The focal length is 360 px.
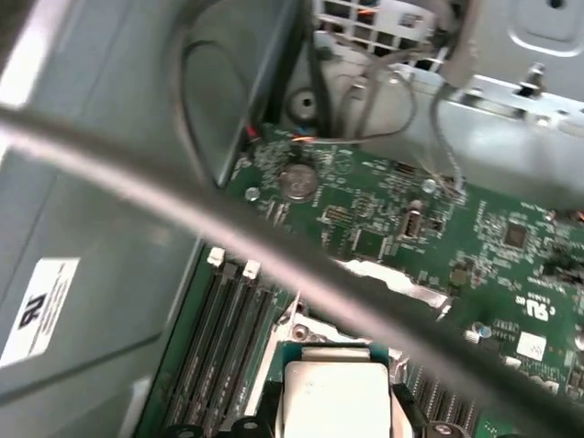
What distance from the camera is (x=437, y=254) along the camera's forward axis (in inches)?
7.87

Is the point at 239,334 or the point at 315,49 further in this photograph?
the point at 315,49

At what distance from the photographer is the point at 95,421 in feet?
0.518

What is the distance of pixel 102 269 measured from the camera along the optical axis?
0.125 metres

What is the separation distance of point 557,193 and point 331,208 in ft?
0.446

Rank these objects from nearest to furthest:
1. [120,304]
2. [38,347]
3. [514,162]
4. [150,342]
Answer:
[38,347] → [120,304] → [150,342] → [514,162]

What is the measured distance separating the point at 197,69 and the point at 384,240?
0.129m

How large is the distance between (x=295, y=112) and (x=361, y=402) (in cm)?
17.1

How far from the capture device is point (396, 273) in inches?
5.67

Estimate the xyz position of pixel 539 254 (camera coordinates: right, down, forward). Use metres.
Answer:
(0.135, 0.020, 0.196)

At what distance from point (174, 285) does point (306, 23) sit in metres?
0.184

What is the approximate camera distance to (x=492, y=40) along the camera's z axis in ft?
0.424

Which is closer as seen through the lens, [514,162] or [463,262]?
[463,262]

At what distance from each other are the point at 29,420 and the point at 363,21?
22.7cm

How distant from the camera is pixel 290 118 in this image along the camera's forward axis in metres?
0.235

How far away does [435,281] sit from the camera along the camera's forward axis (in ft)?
0.649

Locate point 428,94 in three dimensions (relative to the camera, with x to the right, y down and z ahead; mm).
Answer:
(86, -79, 229)

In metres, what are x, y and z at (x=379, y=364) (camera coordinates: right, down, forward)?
(0.035, 0.057, 0.142)

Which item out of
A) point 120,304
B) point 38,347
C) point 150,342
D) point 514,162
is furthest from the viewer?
point 514,162

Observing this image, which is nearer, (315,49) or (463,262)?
(463,262)

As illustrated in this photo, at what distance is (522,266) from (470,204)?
43 mm

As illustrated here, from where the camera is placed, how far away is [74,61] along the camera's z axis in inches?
3.38

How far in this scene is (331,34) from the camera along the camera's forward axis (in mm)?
213
